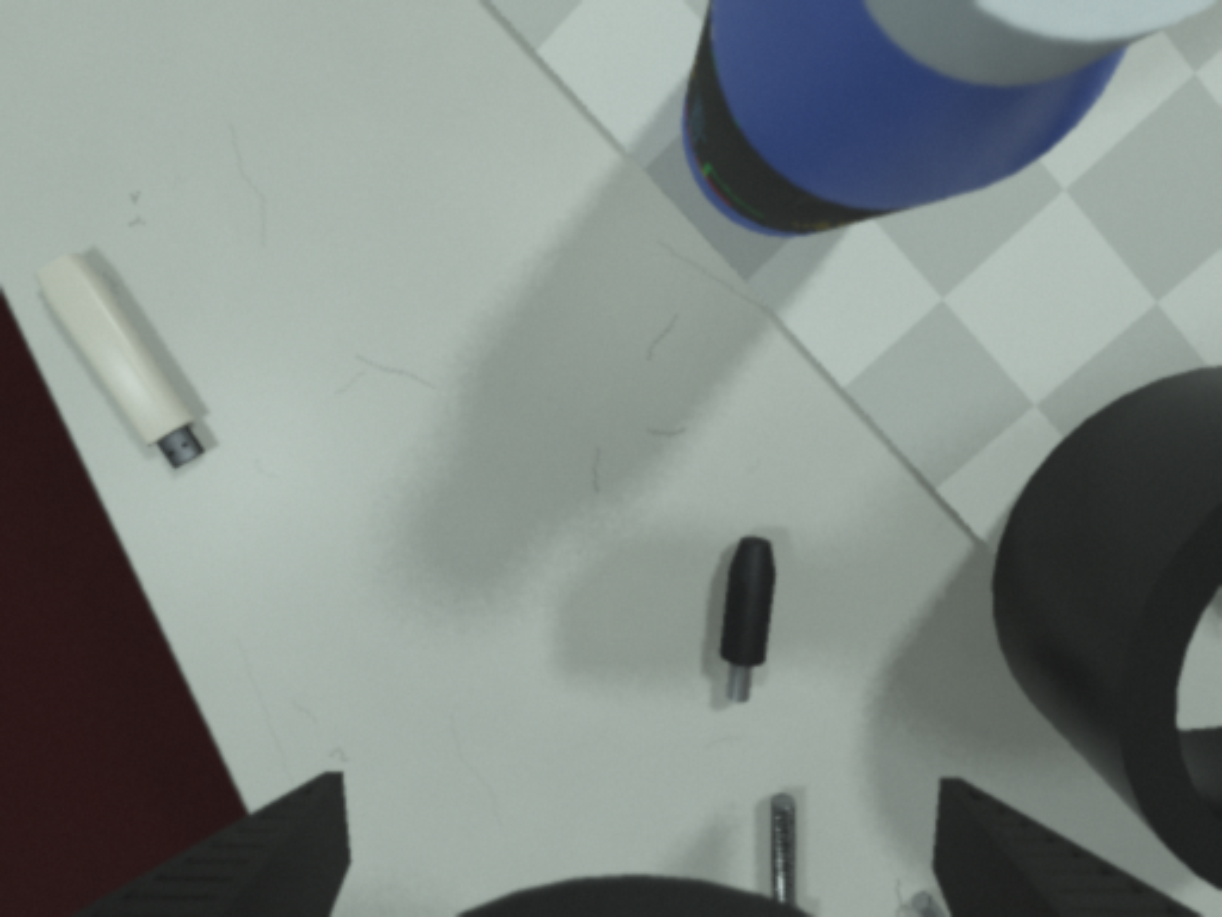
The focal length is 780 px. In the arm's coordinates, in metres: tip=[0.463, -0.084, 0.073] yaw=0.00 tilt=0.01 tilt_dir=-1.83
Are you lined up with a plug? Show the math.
Plug: at (748, 614)
Going straight down, the gripper lands at: (637, 669)
Gap right in the picture ≈ 0.024 m
Gap up in the picture ≈ 0.019 m
Picture right, in the arm's axes = (cos(yaw), sin(yaw)) = (cos(0.00), sin(0.00)) = (1.000, 0.000)
Picture up, in the arm's axes = (-sin(yaw), cos(yaw)) = (0.000, 1.000)
Move = gap right * picture right + gap up * picture up = 0.024 * (1.000, 0.000) + 0.019 * (0.000, 1.000) = (0.024, 0.019) m
Target = tip + move = (0.463, -0.084) + (0.024, 0.019) = (0.487, -0.065) m
Length of the move = sqrt(0.024^2 + 0.019^2) = 0.031 m
Lined up (within 0.02 m)? 0.031 >= 0.02, so no
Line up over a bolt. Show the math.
Bolt: at (784, 848)
Going straight down, the gripper lands at: (637, 669)
Gap right in the picture ≈ 0.035 m
Gap up in the picture ≈ -0.043 m
Picture right, in the arm's axes = (cos(yaw), sin(yaw)) = (cos(0.00), sin(0.00)) = (1.000, 0.000)
Picture up, in the arm's axes = (-sin(yaw), cos(yaw)) = (0.000, 1.000)
Move = gap right * picture right + gap up * picture up = 0.035 * (1.000, 0.000) + (-0.043) * (0.000, 1.000) = (0.035, -0.043) m
Target = tip + move = (0.463, -0.084) + (0.035, -0.043) = (0.498, -0.127) m
Length of the move = sqrt(0.035^2 + (-0.043)^2) = 0.055 m
Already lined up (within 0.02 m)? 0.055 >= 0.02, so no
